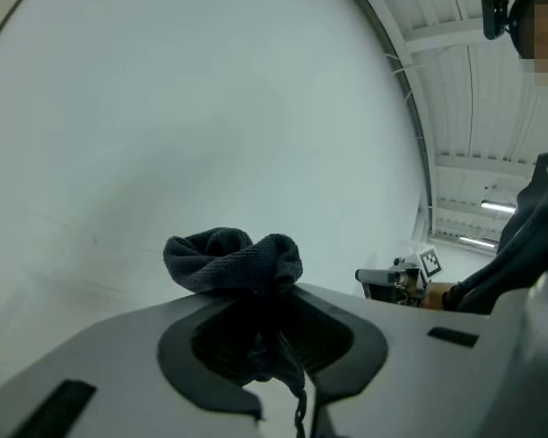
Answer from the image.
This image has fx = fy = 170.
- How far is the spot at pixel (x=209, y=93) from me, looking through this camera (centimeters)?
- It's 35.1 cm away.
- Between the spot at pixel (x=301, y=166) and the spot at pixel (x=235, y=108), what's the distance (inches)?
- 11.8 in or so.
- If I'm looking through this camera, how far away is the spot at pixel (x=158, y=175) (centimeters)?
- About 33.7 cm from the camera.
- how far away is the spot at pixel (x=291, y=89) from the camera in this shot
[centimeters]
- Somewhere near 49.2 cm.
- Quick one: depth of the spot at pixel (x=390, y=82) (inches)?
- Close to 40.7 in.
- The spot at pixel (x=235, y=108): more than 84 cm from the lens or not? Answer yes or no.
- No.
